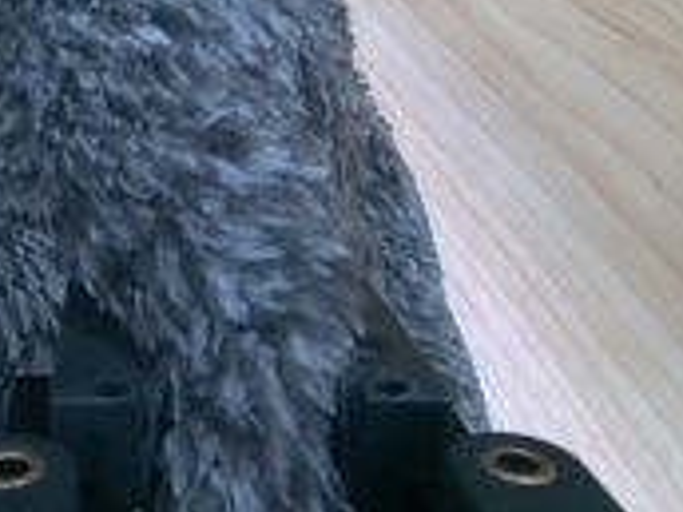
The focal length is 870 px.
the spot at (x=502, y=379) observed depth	18.3 cm.
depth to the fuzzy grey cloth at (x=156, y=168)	8.4 cm.
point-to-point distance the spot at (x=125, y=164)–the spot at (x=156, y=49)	1.3 cm.
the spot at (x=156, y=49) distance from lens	8.9 cm.
